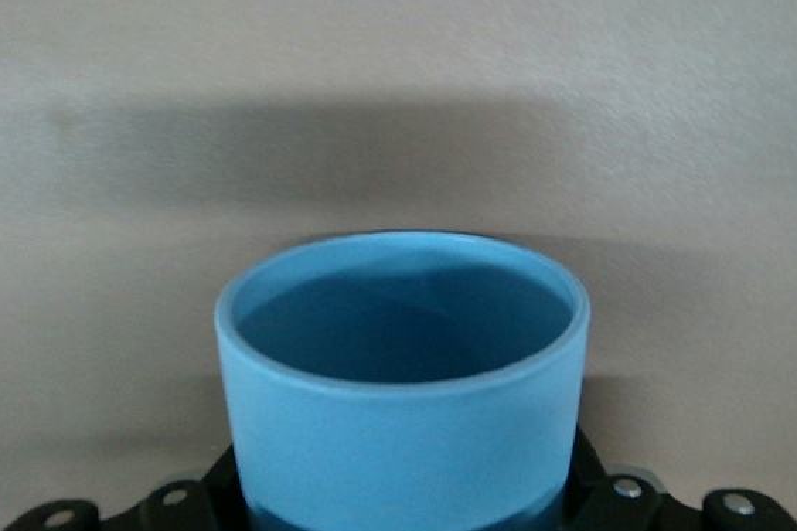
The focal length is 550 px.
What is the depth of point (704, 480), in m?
0.174
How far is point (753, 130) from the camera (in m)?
0.151
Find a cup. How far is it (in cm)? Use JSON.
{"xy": [402, 366], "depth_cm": 16.4}
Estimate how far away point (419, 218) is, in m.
0.159
